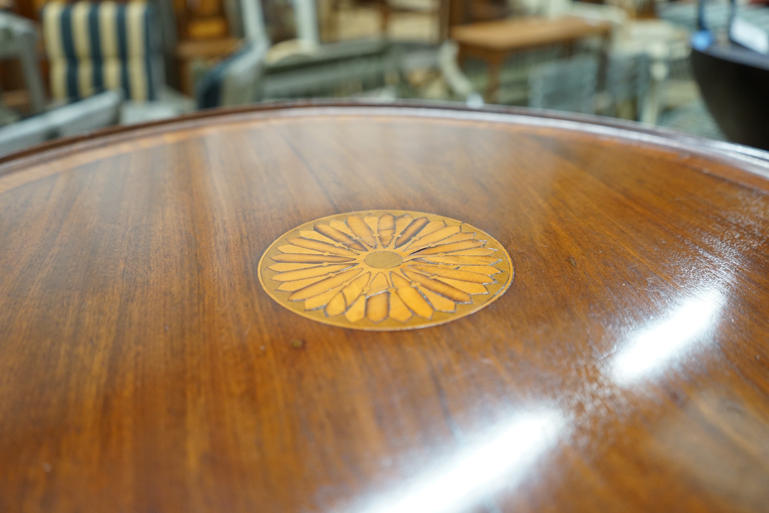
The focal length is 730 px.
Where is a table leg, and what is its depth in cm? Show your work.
Position in the image: (493, 75)
Endpoints: (490, 102), (496, 53)
Apparent size = sqrt((496 - 490)**2 + (102 - 53)**2) = 49 px
True size ~ 24.7 cm
Distance = focal length * true size / apparent size = 730 * 24.7 / 49 = 368.0 cm
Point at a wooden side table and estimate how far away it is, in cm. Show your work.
Position in the image: (520, 39)
Endpoints: (460, 51), (609, 22)
Apparent size = sqrt((609 - 460)**2 + (51 - 22)**2) = 152 px
True size ~ 79.1 cm
Distance = focal length * true size / apparent size = 730 * 79.1 / 152 = 379.9 cm
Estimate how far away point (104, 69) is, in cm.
305.8
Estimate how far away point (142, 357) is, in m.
0.636
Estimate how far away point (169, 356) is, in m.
0.637
